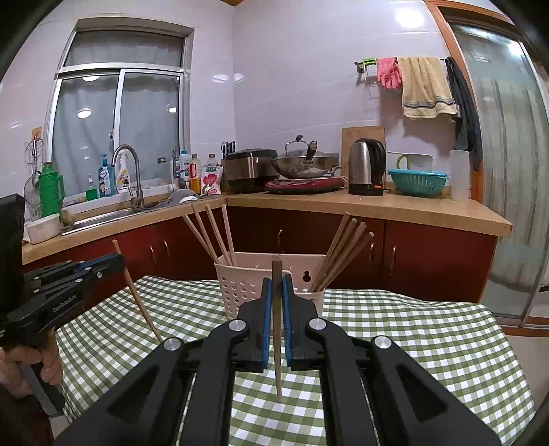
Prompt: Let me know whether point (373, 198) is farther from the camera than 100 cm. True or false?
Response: false

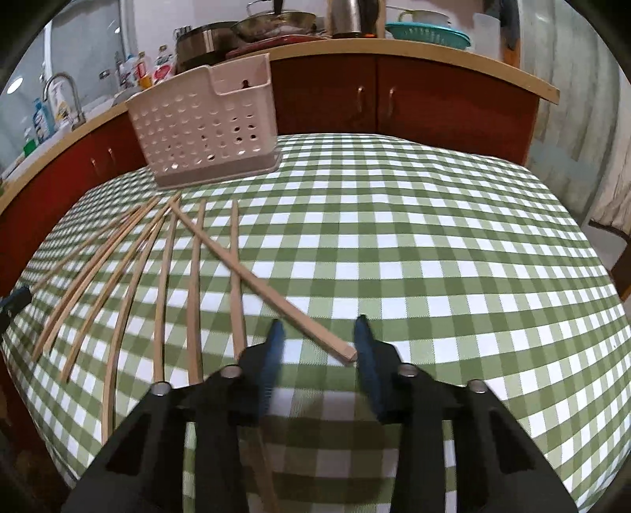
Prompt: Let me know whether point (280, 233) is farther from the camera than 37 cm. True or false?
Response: false

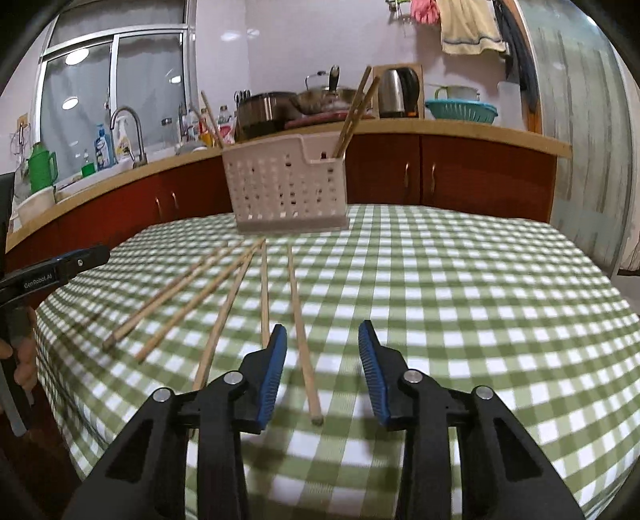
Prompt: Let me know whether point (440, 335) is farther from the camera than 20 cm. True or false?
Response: false

